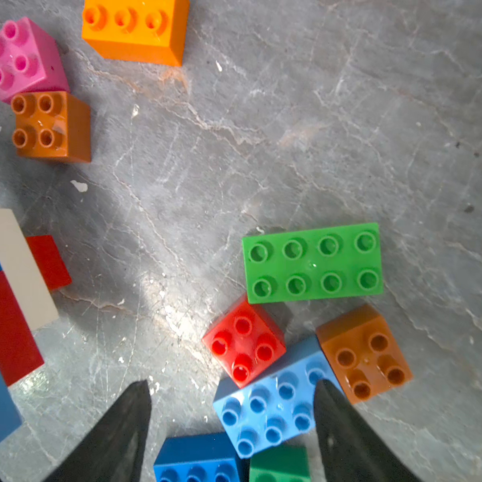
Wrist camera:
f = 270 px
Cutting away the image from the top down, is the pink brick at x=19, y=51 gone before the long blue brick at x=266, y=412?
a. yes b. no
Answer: a
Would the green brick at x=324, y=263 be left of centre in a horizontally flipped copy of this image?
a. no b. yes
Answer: b
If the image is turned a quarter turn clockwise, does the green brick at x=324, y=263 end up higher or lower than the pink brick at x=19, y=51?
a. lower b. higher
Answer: a
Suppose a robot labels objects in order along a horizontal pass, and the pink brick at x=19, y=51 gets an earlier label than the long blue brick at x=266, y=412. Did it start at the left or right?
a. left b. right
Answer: a
